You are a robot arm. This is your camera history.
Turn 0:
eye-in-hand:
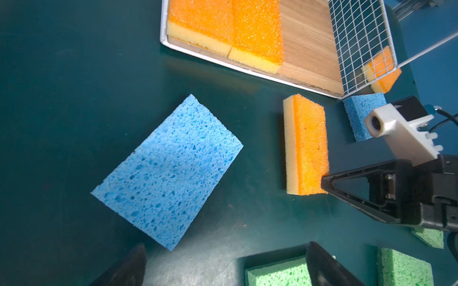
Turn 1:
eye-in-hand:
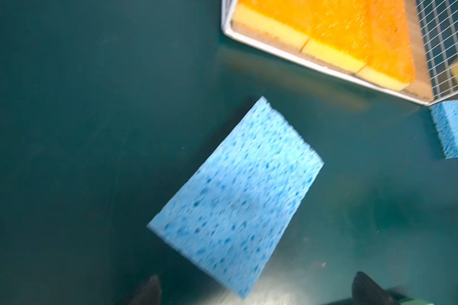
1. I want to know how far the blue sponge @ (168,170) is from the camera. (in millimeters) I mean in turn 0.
144
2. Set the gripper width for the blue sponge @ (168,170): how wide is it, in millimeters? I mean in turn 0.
75
